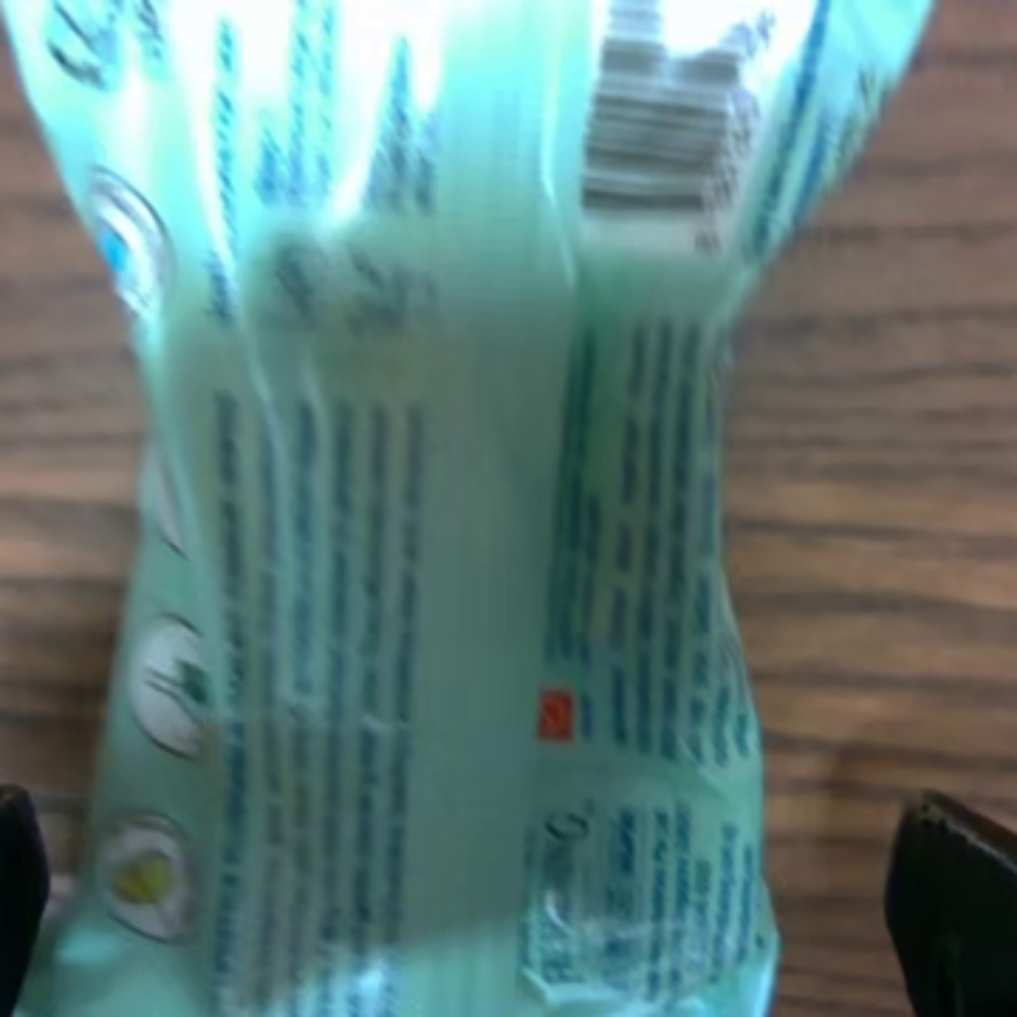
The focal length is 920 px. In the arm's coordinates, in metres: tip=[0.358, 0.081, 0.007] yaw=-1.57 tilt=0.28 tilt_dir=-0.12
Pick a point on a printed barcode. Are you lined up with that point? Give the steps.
Printed barcode: pixel (673, 122)
Where the gripper would land: (458, 840)
Offset right in the image ≈ 0.017 m
Offset up in the image ≈ 0.069 m
Image right, in the arm's axes = (cos(yaw), sin(yaw)) = (cos(-1.57), sin(-1.57)) = (0.001, -1.000)
Image up, in the arm's axes = (-sin(yaw), cos(yaw)) = (1.000, 0.001)
Move = offset right · image right + offset up · image up = 0.017 · (0.001, -1.000) + 0.069 · (1.000, 0.001) = (0.069, -0.017) m
Target = tip + move = (0.358, 0.081) + (0.069, -0.017) = (0.427, 0.064) m
Distance to move = √(0.069² + (-0.017)²) = 0.071 m
Lined up (within 0.02 m)? 0.071 ≥ 0.02, so no
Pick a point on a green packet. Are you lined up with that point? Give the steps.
Green packet: pixel (442, 207)
Where the gripper would land: (458, 840)
Offset right in the image ≈ -0.002 m
Offset up in the image ≈ 0.062 m
Image right, in the arm's axes = (cos(yaw), sin(yaw)) = (cos(-1.57), sin(-1.57)) = (0.001, -1.000)
Image up, in the arm's axes = (-sin(yaw), cos(yaw)) = (1.000, 0.001)
Move = offset right · image right + offset up · image up = -0.002 · (0.001, -1.000) + 0.062 · (1.000, 0.001) = (0.062, 0.002) m
Target = tip + move = (0.358, 0.081) + (0.062, 0.002) = (0.420, 0.083) m
Distance to move = √(0.062² + 0.002²) = 0.062 m
Lined up (within 0.02 m)? 0.062 ≥ 0.02, so no
